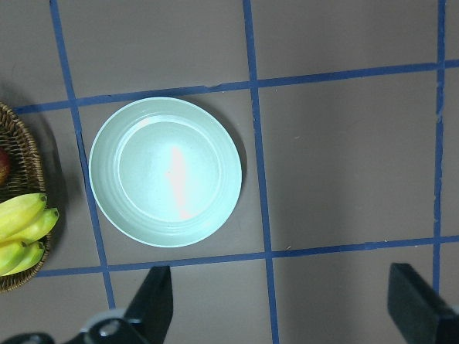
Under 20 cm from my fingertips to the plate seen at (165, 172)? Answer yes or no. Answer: no
